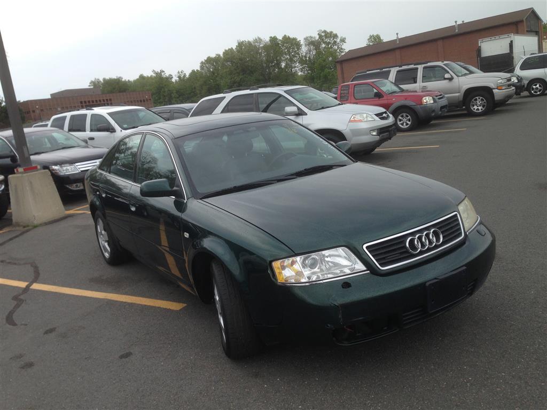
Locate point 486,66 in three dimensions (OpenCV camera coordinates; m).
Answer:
(11.60, -7.56, 27.98)

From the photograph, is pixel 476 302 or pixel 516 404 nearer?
pixel 516 404

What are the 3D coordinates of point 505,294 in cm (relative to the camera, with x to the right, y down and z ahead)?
(177, 68, 392)

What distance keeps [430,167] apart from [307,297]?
739 centimetres

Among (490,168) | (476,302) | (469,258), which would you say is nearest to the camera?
(469,258)

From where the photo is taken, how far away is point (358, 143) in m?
10.7

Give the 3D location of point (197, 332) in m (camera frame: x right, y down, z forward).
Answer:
(-0.60, 1.02, 4.08)

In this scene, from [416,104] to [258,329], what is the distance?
44.3 ft

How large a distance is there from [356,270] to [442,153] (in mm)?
8836

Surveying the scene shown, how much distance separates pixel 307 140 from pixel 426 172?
5.13 metres

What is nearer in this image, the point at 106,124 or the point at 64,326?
the point at 64,326

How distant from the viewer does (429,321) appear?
3662 mm

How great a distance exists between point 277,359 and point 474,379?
1239 mm

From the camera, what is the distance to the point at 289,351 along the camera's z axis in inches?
140

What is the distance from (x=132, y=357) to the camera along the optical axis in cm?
382

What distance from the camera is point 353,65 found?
54.7m

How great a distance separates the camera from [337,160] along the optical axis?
4508 mm

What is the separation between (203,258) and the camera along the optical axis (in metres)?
3.63

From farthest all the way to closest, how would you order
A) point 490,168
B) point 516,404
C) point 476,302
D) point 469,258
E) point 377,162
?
1. point 377,162
2. point 490,168
3. point 476,302
4. point 469,258
5. point 516,404

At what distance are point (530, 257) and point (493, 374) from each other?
2.03m

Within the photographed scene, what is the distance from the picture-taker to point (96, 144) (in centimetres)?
1433

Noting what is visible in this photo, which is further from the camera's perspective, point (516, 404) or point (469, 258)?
point (469, 258)

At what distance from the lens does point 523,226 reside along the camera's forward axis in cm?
550
